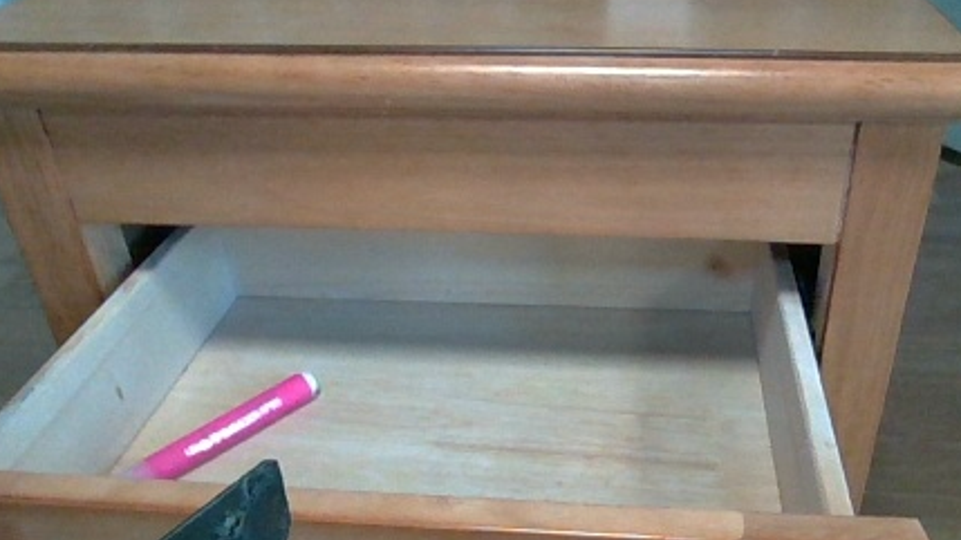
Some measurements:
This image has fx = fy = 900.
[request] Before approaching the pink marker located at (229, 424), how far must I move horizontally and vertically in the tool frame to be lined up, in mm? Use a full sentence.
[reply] Move the gripper 182 mm to the left and 225 mm down.
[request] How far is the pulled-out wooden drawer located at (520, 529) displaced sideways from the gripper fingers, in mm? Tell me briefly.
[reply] Something like 22 mm to the left.
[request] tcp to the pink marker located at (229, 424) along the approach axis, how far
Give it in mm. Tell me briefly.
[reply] Still 287 mm.
